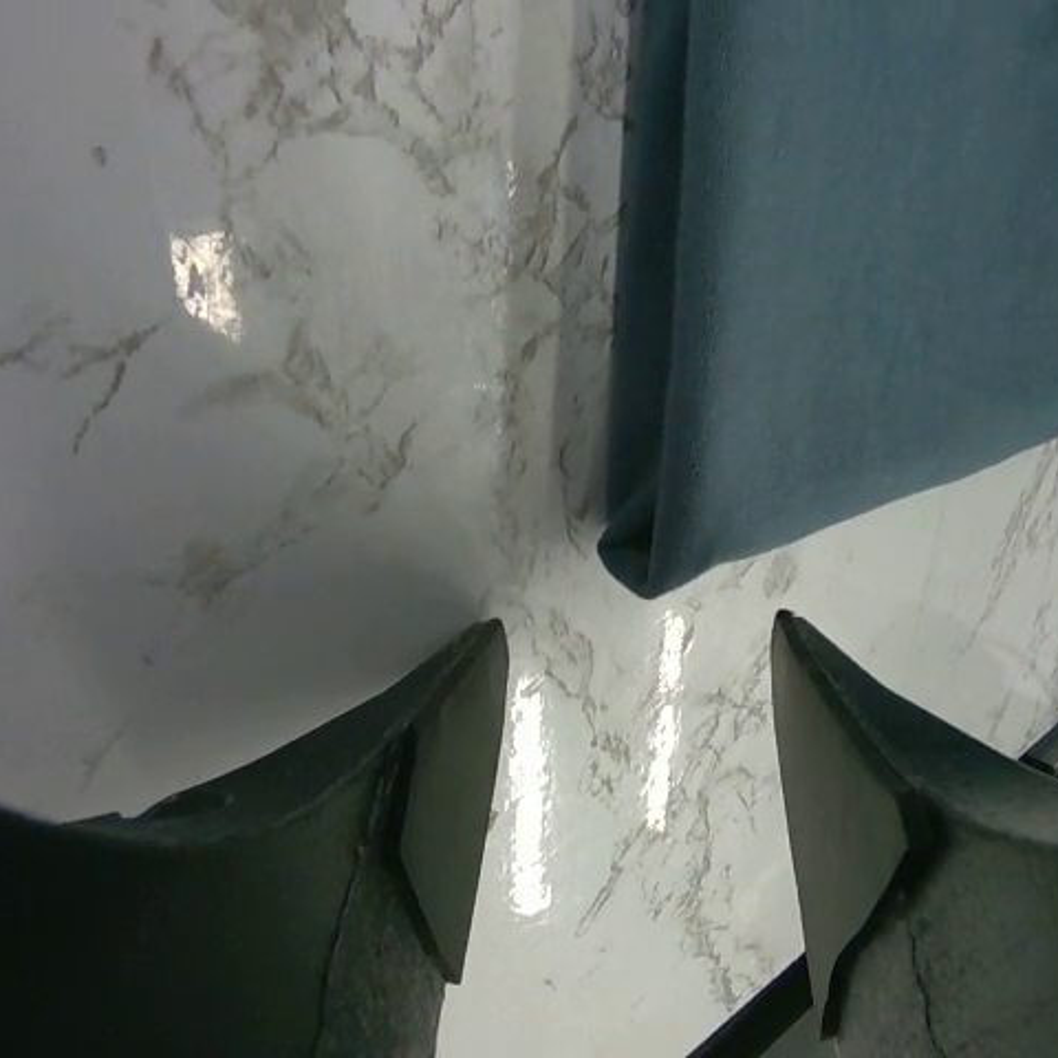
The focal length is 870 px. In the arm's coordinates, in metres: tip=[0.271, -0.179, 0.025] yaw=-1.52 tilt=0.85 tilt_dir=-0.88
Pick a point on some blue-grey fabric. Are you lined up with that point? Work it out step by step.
Blue-grey fabric: at (922, 225)
Where the gripper would land if it went straight down: (563, 601)
Error right in the image ≈ 0.081 m
Error up in the image ≈ 0.063 m
Image right, in the arm's axes = (cos(yaw), sin(yaw)) = (cos(-1.52), sin(-1.52)) = (0.051, -0.999)
Image up, in the arm's axes = (-sin(yaw), cos(yaw)) = (0.999, 0.051)
Move = error right × image right + error up × image up = 0.081 × (0.051, -0.999) + 0.063 × (0.999, 0.051) = (0.067, -0.078) m
Goal = tip + move = (0.271, -0.179) + (0.067, -0.078) = (0.338, -0.257) m
Distance to move = √(0.067² + (-0.078)²) = 0.103 m
Lined up (within 0.02 m)? 0.103 ≥ 0.02, so no
